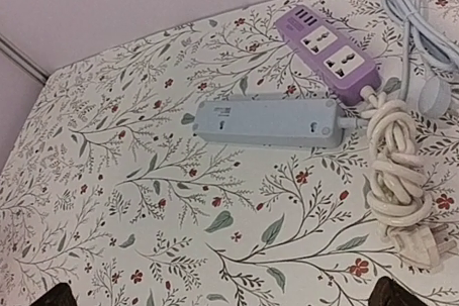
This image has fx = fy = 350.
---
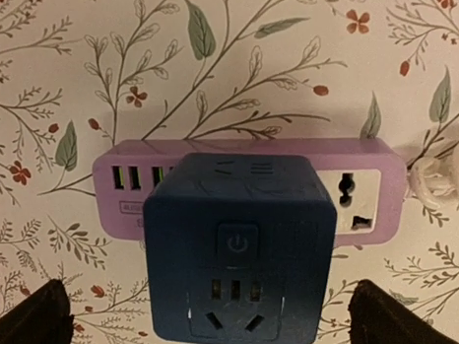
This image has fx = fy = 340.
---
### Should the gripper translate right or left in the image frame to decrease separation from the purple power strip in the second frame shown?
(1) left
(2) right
(1) left

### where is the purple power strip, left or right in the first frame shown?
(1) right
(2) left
(1) right

